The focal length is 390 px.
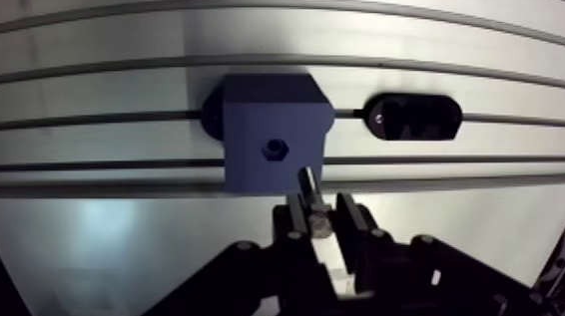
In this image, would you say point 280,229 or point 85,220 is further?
point 85,220

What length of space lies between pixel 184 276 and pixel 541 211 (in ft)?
1.558

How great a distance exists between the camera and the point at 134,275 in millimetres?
410

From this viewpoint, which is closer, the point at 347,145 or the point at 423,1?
the point at 423,1

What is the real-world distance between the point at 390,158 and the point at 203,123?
0.193 m

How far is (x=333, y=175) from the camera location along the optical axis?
38.3cm

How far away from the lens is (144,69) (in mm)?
309

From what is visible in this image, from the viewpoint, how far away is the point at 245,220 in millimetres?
387

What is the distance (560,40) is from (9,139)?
0.608 meters

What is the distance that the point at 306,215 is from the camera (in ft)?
0.517

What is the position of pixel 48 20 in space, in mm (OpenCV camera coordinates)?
(-204, -125, 277)

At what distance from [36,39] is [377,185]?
36.2cm

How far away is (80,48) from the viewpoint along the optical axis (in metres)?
0.290

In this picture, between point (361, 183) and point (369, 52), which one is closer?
point (369, 52)

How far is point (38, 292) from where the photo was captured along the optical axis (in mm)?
413

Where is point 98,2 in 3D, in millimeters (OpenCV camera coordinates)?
(-150, -132, 273)

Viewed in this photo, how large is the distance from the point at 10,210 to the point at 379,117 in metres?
0.403

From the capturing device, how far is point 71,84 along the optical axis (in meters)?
0.304

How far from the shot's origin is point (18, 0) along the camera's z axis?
25.8 centimetres

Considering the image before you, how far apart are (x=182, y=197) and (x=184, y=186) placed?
0.039 ft

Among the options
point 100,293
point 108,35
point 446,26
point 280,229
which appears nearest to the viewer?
point 280,229

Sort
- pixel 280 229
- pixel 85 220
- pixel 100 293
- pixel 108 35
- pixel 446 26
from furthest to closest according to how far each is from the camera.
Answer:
pixel 100 293 > pixel 85 220 > pixel 446 26 > pixel 108 35 > pixel 280 229

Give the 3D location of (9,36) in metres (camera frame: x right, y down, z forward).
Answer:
(-0.245, -0.115, 0.271)
